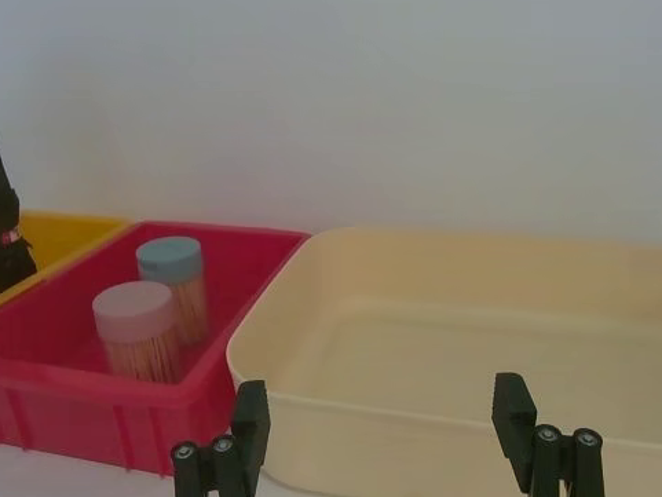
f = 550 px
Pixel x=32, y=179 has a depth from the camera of 0.63 meters.
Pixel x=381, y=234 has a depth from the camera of 0.50 meters.
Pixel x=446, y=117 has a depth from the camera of 0.50 meters.
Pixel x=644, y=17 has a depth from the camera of 0.44 meters.
